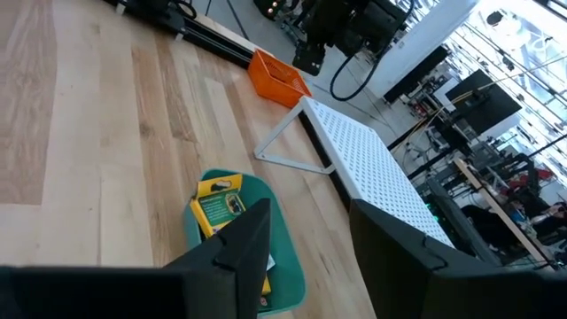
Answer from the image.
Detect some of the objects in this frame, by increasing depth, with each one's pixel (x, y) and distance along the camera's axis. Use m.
- green plastic bin: [286, 279], 0.315 m
- white perforated metal stand: [367, 169], 0.410 m
- white perforated metal stand: [260, 154], 0.504 m
- orange plastic basket: [272, 79], 0.636 m
- black monitor: [482, 111], 2.982 m

